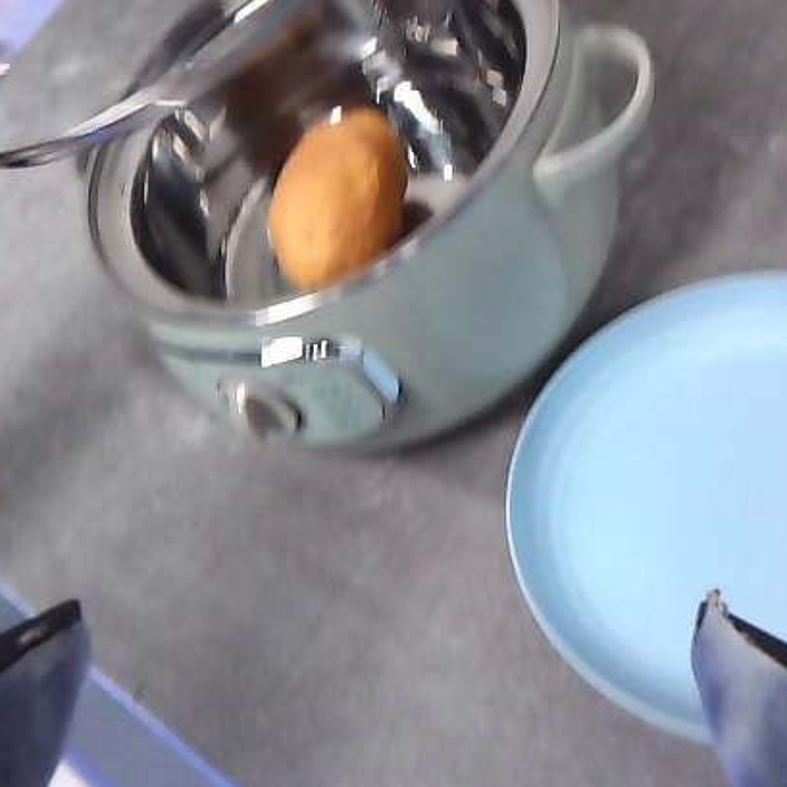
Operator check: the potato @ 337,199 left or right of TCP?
Left, I think.
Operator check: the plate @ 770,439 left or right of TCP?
Right, I think.
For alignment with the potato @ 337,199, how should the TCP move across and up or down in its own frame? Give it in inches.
Shift 1.0 inches left and 1.5 inches up.
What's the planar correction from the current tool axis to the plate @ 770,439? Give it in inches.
Shift 6.4 inches right and 2.2 inches down.
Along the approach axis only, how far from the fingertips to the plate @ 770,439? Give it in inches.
9.4 inches more.
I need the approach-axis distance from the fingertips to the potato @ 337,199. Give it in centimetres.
31.0 centimetres ahead.
